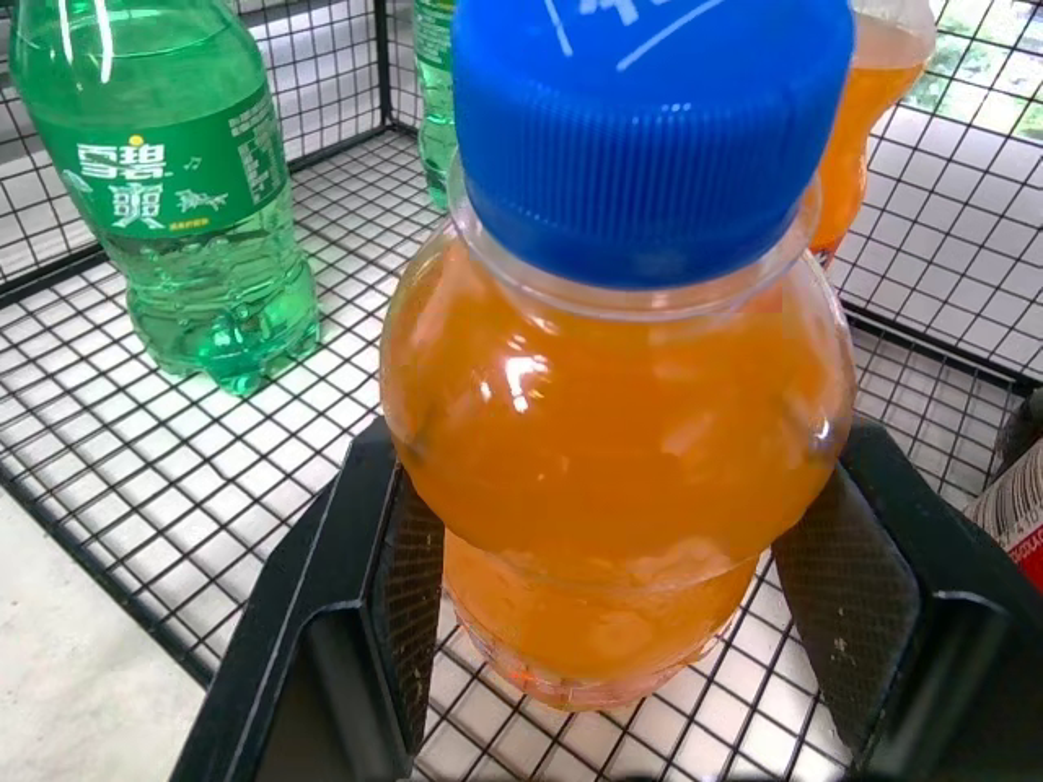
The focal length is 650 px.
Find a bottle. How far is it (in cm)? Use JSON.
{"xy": [147, 96], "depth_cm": 16.1}
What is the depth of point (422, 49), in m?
0.27
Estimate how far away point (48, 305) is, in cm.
25.4
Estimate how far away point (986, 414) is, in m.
0.26
